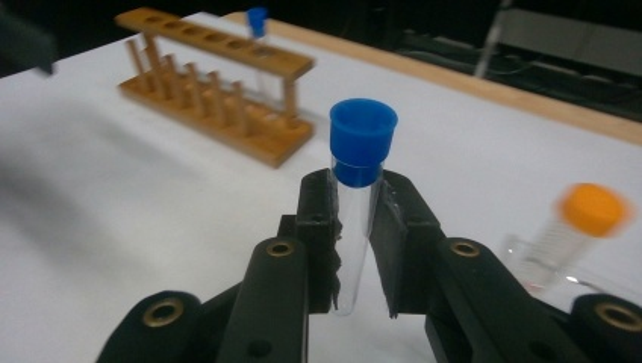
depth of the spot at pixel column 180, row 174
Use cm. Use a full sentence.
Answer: Looking through the camera, the spot at pixel column 180, row 174 is about 30.6 centimeters away.
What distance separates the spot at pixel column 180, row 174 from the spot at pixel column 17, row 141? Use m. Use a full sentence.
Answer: The spot at pixel column 17, row 141 lies at a distance from the spot at pixel column 180, row 174 of about 0.185 meters.
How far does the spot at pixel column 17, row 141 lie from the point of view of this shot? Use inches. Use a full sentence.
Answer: The spot at pixel column 17, row 141 sits 13.1 inches from the camera.
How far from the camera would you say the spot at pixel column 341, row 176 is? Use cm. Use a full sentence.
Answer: Measured from the camera, the spot at pixel column 341, row 176 is 7.5 centimeters away.
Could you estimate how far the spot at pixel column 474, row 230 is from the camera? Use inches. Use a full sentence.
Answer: Looking through the camera, the spot at pixel column 474, row 230 is about 10.5 inches away.
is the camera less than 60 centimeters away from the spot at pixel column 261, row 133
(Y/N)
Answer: Y
